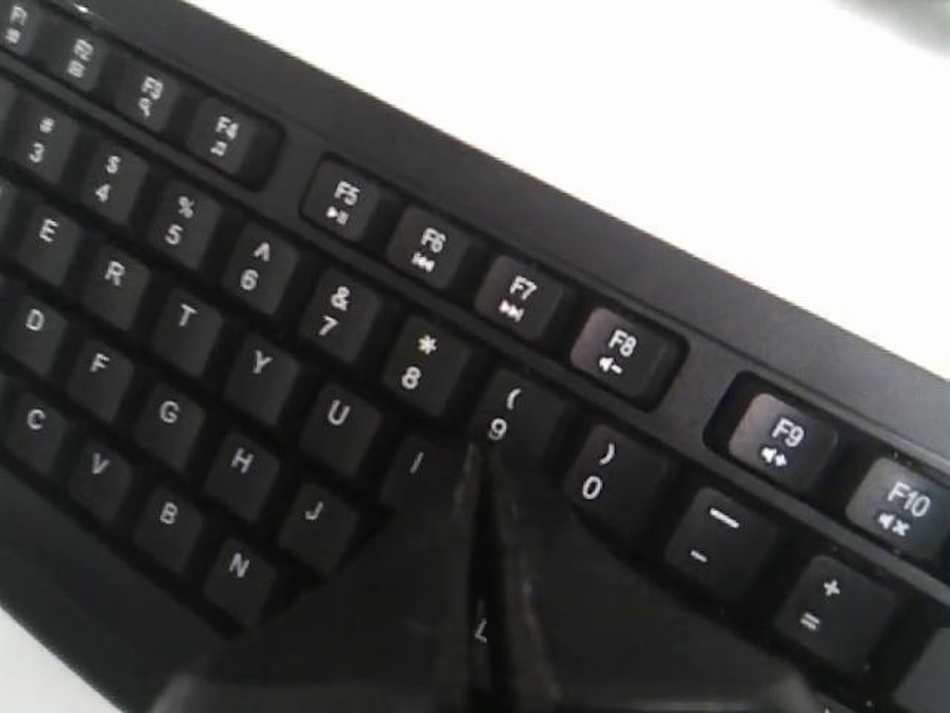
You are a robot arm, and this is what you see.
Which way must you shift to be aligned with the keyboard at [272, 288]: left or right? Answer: left
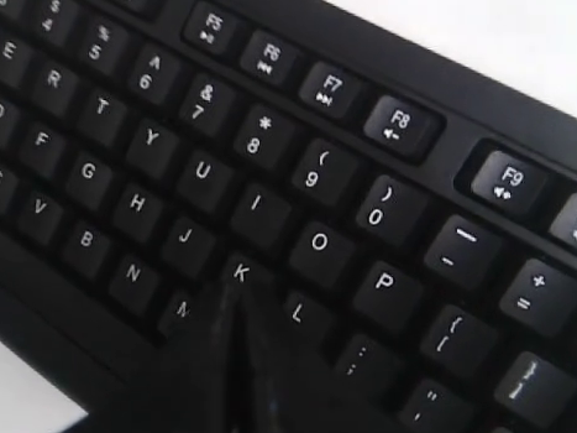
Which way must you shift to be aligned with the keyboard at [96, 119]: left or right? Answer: left
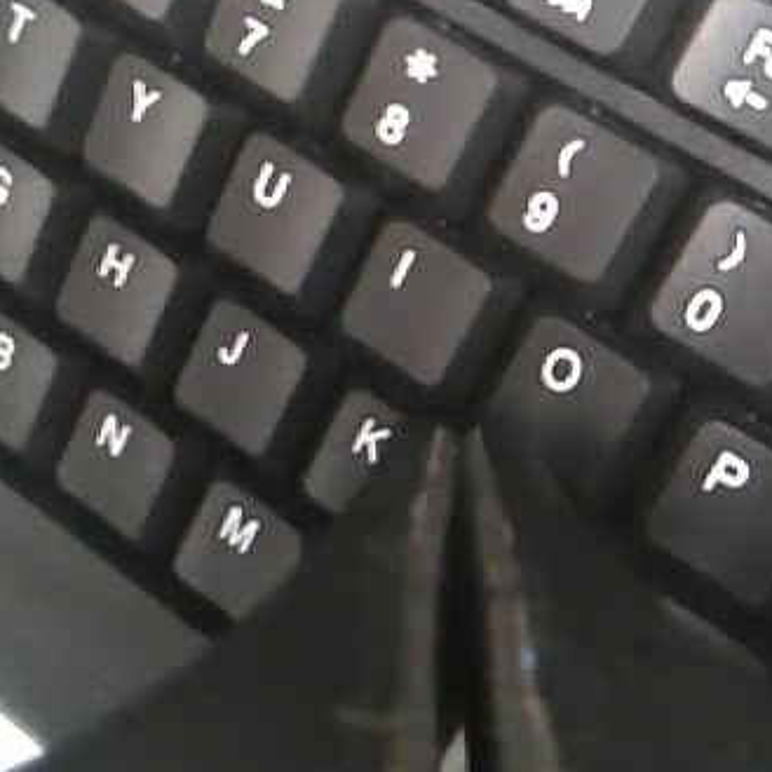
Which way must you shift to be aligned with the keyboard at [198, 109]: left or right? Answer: left
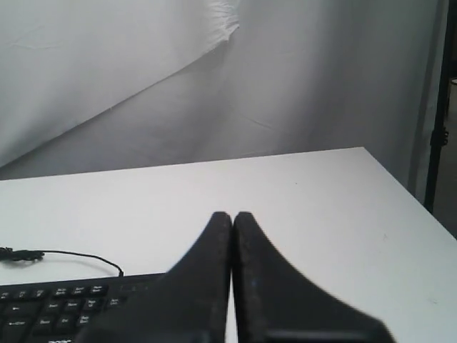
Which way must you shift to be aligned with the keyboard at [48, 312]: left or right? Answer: left
